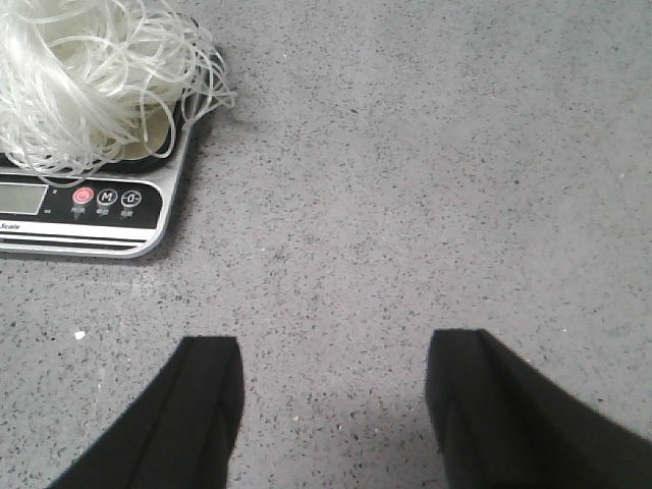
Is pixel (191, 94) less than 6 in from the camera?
no
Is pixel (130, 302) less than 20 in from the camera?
yes
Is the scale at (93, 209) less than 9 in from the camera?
no
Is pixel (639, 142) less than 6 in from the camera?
no
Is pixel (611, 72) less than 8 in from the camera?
no
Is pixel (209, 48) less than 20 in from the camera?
yes
